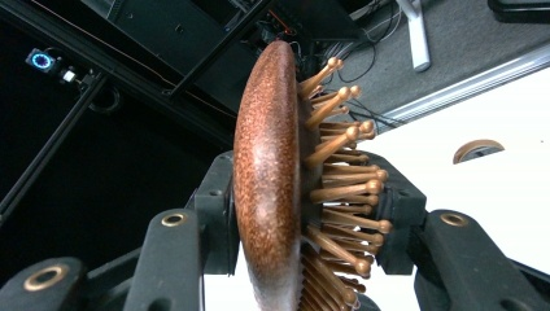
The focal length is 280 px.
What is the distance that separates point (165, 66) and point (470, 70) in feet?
4.393

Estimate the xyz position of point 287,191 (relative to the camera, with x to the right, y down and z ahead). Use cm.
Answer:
(0.3, 0.8, 6.2)

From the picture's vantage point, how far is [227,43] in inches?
42.18

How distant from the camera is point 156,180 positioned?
1438 mm

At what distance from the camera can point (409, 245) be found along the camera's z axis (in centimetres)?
7.6

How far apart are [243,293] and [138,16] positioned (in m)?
1.436

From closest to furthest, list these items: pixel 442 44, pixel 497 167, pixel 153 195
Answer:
pixel 497 167
pixel 442 44
pixel 153 195

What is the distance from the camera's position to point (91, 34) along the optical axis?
1268 millimetres

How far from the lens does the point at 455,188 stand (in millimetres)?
287

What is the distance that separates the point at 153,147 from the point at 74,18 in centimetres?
66.0

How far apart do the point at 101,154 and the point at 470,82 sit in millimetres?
1557

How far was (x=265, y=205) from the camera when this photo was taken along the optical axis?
0.062 m

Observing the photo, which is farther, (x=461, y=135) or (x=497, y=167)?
(x=461, y=135)

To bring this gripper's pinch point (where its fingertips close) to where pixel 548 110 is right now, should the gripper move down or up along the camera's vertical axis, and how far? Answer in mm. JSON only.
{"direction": "up", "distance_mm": 50}

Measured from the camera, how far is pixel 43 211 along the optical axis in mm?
1066

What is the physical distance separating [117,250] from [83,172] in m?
0.368

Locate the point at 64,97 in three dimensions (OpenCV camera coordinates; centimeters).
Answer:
(-92.3, -25.1, 122.7)

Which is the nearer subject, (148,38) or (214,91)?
(148,38)

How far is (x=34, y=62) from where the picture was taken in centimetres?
116.9

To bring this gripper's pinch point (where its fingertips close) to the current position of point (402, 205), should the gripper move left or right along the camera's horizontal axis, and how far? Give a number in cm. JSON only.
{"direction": "right", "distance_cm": 2.5}

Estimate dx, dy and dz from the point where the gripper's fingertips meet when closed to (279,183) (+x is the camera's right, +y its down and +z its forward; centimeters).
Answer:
(-0.8, 0.0, -5.0)

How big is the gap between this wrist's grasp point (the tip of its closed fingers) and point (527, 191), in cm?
24.8

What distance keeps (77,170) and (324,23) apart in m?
1.516

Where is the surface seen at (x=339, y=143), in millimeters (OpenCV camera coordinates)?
(18, -3, 79)

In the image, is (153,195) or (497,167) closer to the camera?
(497,167)

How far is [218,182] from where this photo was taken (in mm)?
83

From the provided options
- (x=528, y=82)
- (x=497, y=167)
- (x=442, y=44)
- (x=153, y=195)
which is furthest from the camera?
(x=153, y=195)
